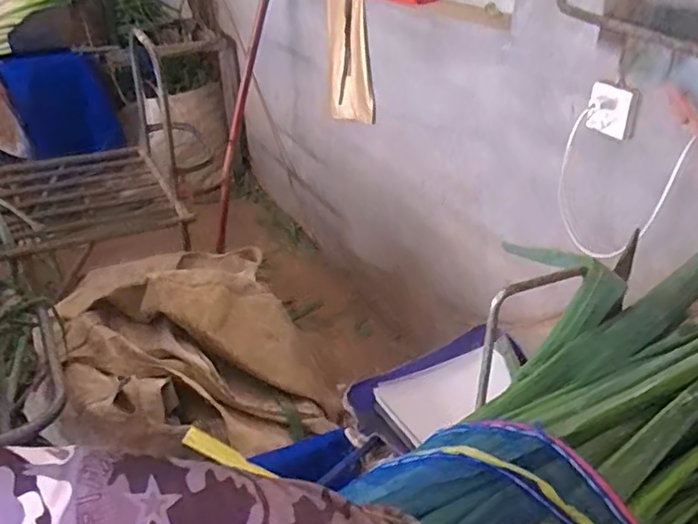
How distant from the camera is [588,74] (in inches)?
46.95

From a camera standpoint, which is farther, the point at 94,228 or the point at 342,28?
the point at 94,228

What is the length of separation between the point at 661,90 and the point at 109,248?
211.9 centimetres

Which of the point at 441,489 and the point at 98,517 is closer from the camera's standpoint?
the point at 98,517

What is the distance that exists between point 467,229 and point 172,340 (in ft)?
3.09

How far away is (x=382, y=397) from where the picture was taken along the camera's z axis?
806 mm

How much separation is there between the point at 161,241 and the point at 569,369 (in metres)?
2.17

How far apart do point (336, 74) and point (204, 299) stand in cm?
88.9

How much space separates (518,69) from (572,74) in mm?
124

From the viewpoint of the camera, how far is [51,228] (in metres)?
2.51

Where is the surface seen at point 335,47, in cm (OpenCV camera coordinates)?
(-4.6, -73.4, 204.3)

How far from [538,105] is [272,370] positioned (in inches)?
42.51

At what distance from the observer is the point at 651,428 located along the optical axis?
0.42 meters

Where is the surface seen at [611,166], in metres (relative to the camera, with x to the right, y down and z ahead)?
(0.506, -0.184, 1.151)

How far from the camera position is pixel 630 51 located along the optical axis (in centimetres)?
42.5

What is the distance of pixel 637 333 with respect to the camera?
1.785 ft

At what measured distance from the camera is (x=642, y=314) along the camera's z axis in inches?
21.67

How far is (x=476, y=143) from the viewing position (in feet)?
5.22

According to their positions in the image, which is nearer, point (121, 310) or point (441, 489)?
point (441, 489)

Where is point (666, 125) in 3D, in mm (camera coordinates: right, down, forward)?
(554, -239, 1043)

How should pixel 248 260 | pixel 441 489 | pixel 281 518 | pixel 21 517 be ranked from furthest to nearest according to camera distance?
1. pixel 248 260
2. pixel 441 489
3. pixel 281 518
4. pixel 21 517

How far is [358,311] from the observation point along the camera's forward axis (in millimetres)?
2448

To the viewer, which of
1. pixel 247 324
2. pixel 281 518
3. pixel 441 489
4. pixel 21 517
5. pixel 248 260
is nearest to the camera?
pixel 21 517
